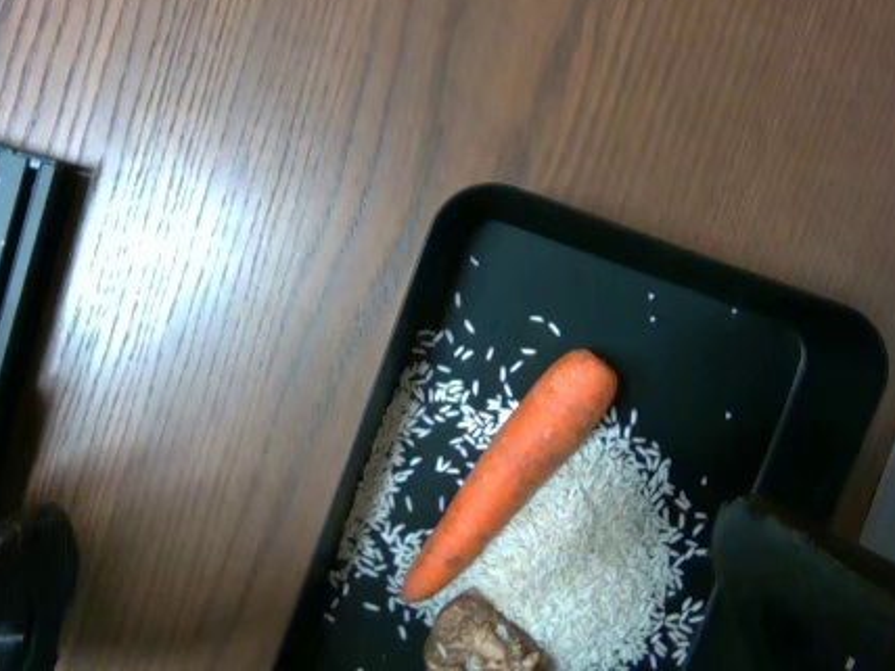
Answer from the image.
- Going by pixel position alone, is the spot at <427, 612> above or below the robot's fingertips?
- Below
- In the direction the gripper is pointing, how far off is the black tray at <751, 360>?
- Approximately 18.5 cm
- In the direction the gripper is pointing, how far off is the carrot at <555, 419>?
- Approximately 15.6 cm
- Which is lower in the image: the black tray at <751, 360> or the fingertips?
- The fingertips
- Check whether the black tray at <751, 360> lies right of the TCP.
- Yes
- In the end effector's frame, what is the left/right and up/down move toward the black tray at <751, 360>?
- Right by 15.7 cm; down by 8.4 cm
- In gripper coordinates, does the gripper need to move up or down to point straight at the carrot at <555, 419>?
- Down
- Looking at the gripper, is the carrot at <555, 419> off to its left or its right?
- Right
